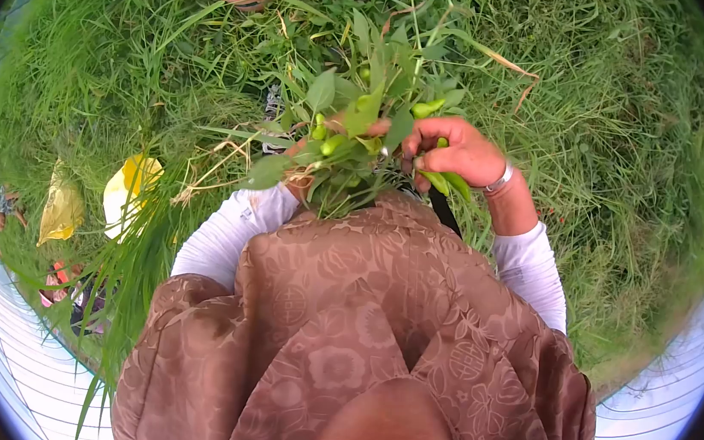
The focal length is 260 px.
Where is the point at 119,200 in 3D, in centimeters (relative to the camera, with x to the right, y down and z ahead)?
(-101.7, -6.7, 80.9)

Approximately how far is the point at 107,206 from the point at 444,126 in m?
1.413

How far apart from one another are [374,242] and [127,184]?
3.719 ft

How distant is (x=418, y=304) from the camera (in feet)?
0.539

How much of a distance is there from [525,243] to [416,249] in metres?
0.165

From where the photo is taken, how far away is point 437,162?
0.795ft

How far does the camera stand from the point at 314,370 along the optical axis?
115 mm

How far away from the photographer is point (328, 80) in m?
0.237

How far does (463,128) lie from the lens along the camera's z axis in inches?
9.36

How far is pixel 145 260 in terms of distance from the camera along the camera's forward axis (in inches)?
19.88

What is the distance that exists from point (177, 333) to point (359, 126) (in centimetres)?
22.5

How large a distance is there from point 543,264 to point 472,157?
0.161 meters

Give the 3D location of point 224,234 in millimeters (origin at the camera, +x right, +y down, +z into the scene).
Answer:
(-147, 18, 279)

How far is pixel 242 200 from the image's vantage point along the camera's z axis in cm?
29.3

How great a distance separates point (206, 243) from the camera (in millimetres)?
277

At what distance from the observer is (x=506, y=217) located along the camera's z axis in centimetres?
26.0

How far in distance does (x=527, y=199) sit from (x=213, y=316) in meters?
0.300

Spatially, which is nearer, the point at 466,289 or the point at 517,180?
the point at 466,289

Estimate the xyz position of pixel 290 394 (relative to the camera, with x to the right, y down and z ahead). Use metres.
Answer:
(-0.029, 0.085, 0.105)
